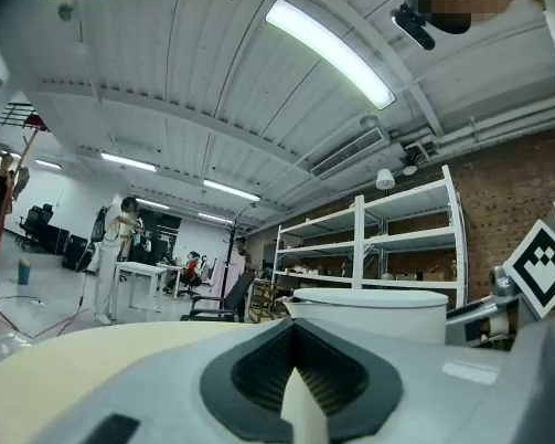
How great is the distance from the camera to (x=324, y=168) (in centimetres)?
251.6

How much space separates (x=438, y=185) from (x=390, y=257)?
114.8cm

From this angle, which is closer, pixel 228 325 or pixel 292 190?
pixel 228 325

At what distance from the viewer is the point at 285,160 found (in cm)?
260.0

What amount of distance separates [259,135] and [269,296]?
2.89 meters

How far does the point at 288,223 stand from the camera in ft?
15.26

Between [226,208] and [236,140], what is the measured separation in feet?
10.90

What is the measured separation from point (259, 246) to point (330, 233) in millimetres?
2929

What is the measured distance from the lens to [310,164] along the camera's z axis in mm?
2859

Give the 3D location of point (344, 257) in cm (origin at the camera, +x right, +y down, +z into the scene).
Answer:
(112.8, 59.3, 261.4)

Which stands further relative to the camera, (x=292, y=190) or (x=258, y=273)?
(x=258, y=273)

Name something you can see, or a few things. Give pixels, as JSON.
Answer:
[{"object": "kettle", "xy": [375, 308]}]

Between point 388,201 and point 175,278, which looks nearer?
point 388,201

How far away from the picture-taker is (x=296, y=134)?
2.30 metres

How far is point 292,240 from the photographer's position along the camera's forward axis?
396.3cm

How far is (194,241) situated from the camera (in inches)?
196.36

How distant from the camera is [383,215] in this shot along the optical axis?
6.461 feet

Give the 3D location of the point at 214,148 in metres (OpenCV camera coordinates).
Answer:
(-1.129, -1.324, 2.843)
